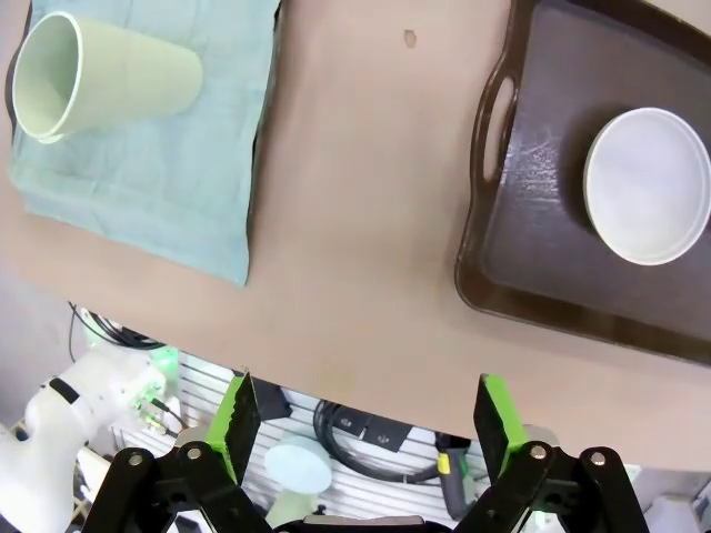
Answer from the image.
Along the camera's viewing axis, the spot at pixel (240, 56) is 300 millimetres out.
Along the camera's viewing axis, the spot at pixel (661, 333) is 305 millimetres out.
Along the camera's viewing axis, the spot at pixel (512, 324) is 343 millimetres out.
